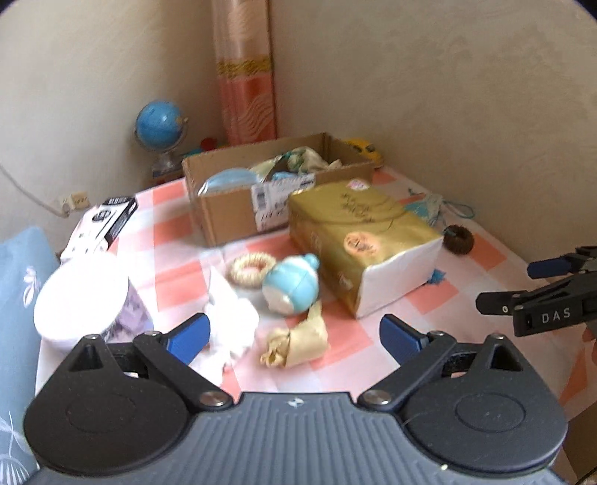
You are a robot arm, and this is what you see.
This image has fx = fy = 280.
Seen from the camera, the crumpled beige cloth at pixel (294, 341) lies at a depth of 18.4cm.
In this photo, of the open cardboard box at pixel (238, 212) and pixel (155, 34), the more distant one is pixel (155, 34).
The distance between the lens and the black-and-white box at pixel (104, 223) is 33.7cm.
